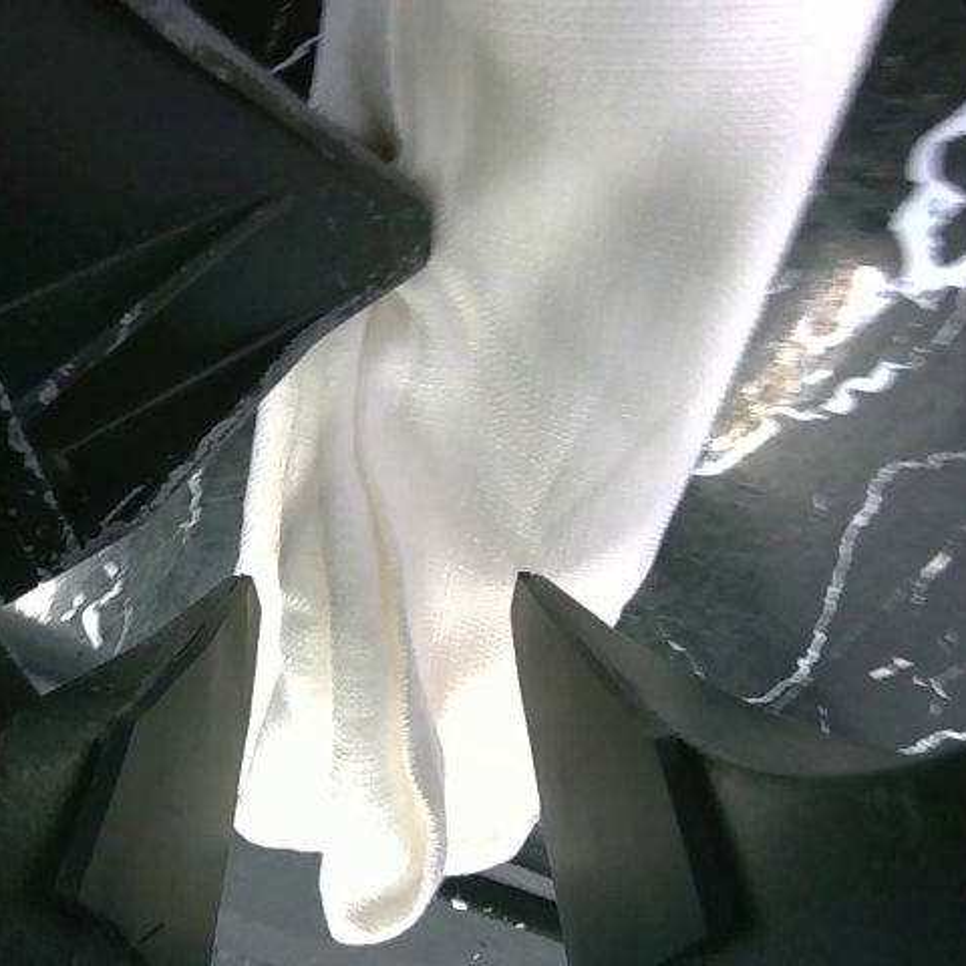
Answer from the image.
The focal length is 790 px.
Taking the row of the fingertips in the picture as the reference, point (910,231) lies above it.
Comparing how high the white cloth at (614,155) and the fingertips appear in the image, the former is higher.
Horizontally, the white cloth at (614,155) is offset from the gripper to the right.
